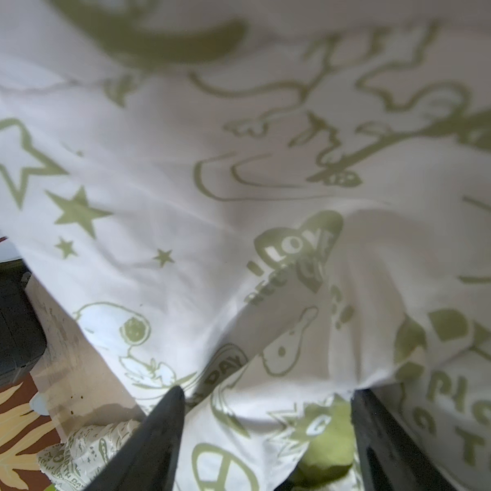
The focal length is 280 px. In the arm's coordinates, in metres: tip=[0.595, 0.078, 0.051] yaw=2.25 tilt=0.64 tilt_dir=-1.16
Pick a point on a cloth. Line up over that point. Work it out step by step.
Cloth: pixel (217, 183)
Going straight down, the gripper lands at: (268, 401)
Error right in the picture ≈ -0.015 m
Error up in the picture ≈ 0.069 m
Picture right, in the arm's axes = (cos(yaw), sin(yaw)) = (cos(2.25), sin(2.25)) = (-0.628, 0.778)
Picture up, in the arm's axes = (-sin(yaw), cos(yaw)) = (-0.778, -0.628)
Move = error right * picture right + error up * picture up = -0.015 * (-0.628, 0.778) + 0.069 * (-0.778, -0.628) = (-0.044, -0.055) m
Target = tip + move = (0.595, 0.078) + (-0.044, -0.055) = (0.551, 0.023) m
Distance to move = sqrt((-0.044)^2 + (-0.055)^2) = 0.070 m
Lined up before moving (within 0.02 m)? 0.070 >= 0.02, so no
